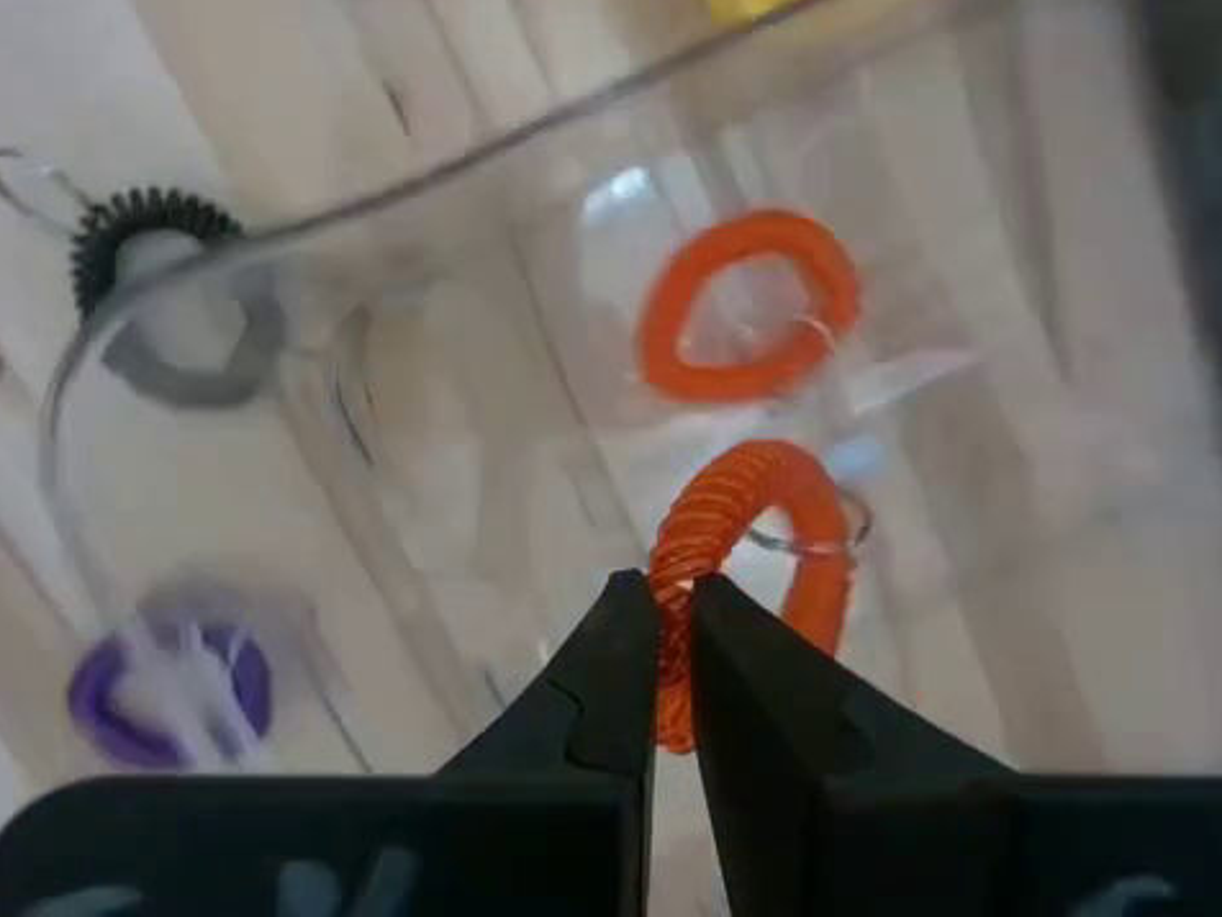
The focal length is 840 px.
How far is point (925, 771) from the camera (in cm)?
5.9
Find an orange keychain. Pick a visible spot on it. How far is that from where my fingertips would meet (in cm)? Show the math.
Where the fingertips would meet: at (673, 602), depth: about 10.9 cm
Orange keychain: at (784, 235), depth: about 21.2 cm
Ahead = object depth - fingertip depth = 21.2 - 10.9 = 10.3 cm
Right of the fingertips: about 3.8 cm
Down from the fingertips: about -7.6 cm
Total distance = sqrt(ahead^2 + right^2 + down^2) = sqrt(10.3^2 + 3.8^2 + (-7.6)^2) = 13.4 cm
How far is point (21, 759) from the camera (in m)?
0.228
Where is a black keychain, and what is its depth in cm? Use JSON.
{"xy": [139, 211], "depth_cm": 19.7}
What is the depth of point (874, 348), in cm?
22.4
